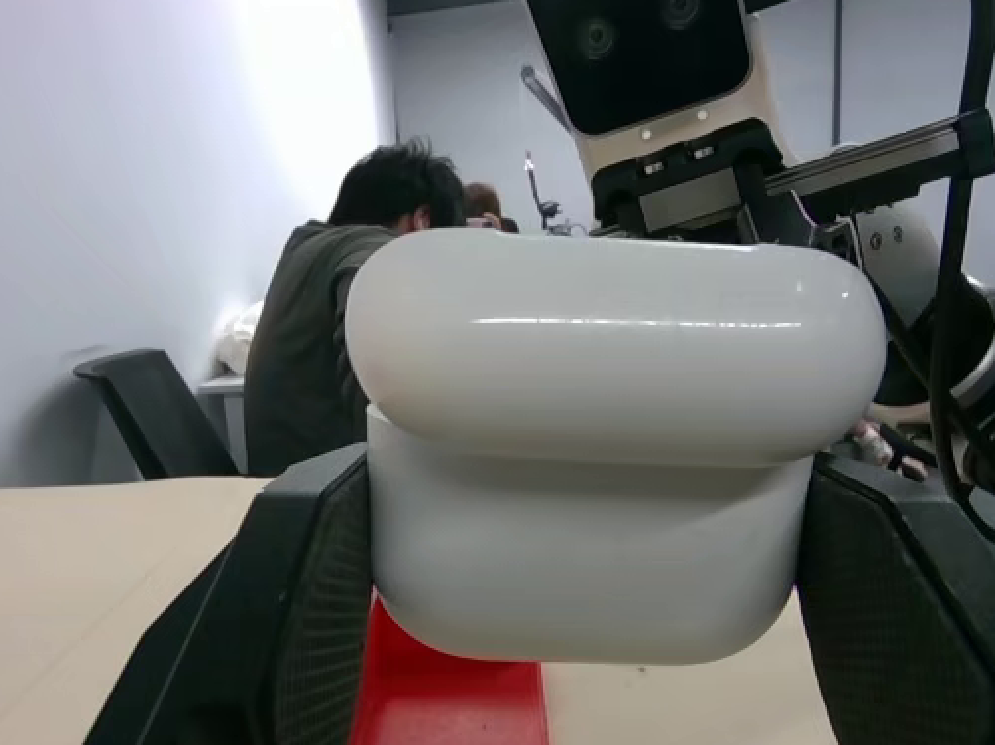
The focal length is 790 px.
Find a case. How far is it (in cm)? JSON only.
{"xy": [603, 460], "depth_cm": 8.1}
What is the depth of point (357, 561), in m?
0.088
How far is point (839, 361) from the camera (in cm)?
7.6
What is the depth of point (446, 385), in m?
0.076
